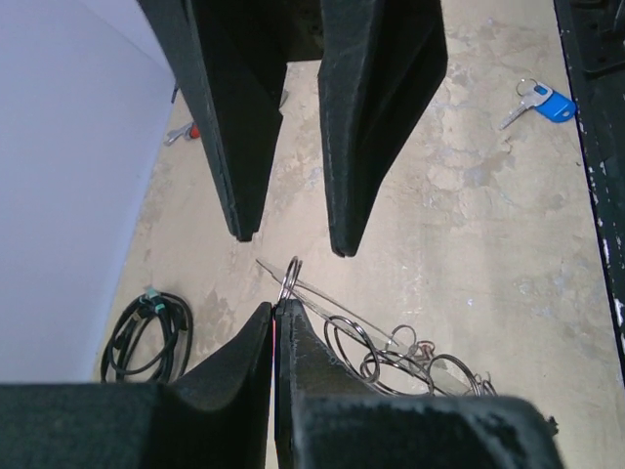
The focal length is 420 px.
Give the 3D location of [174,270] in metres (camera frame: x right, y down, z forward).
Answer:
(-0.213, 0.055, 0.640)

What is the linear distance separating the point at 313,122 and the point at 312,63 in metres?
0.122

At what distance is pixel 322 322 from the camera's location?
1.429 ft

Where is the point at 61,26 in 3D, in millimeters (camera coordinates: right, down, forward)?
(-466, -384, 763)

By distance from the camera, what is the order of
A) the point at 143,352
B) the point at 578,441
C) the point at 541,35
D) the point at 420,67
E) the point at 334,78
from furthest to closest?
the point at 143,352, the point at 541,35, the point at 578,441, the point at 420,67, the point at 334,78

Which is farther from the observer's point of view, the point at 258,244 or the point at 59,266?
the point at 59,266

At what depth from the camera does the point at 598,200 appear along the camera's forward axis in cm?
32.6

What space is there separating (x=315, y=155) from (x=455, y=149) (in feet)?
0.615

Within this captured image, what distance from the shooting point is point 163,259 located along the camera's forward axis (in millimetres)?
672

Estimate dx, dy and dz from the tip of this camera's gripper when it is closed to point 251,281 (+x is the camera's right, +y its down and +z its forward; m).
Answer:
(-0.066, 0.034, 0.378)

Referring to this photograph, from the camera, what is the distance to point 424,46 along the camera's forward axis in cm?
13.8

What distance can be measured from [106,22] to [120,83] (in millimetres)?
126

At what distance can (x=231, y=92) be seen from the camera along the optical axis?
0.135 metres

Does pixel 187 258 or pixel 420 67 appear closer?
pixel 420 67

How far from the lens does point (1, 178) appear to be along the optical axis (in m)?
0.647

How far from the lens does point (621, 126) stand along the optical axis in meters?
0.336

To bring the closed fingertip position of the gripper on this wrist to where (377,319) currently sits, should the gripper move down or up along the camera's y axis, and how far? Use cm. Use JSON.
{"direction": "down", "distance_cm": 5.6}

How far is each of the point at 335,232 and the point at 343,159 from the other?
24 mm

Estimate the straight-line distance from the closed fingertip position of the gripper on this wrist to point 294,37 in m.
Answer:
0.102

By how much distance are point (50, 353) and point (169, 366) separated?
0.270 meters

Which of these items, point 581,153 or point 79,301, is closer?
point 581,153

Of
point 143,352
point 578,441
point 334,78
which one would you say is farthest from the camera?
point 143,352

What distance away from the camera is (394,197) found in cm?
44.6

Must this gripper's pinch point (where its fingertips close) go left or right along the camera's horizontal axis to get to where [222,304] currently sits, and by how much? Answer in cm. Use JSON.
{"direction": "left", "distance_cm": 10.7}

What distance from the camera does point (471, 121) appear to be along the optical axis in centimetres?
42.7

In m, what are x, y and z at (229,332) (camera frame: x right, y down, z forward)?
(-0.103, 0.121, 0.514)

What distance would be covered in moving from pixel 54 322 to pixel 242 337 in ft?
2.311
